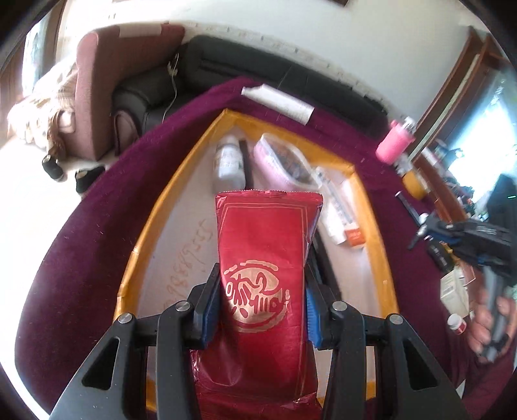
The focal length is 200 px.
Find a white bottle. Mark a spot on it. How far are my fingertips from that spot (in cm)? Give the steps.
Where the fingertips would meet: pixel (258, 270), depth ≈ 13.1 cm
White bottle: pixel (228, 163), depth ≈ 19.2 cm
Ahead = object depth - fingertip depth = 19.2 - 13.1 = 6.1 cm
Right of the fingertips ≈ -3.0 cm
Down from the fingertips ≈ -9.0 cm
Total distance = √(ahead² + right² + down²) = √(6.1² + (-3.0)² + (-9.0)²) = 11.3 cm
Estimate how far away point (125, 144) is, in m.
1.02
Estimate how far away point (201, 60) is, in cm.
104.1
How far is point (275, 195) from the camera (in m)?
0.13
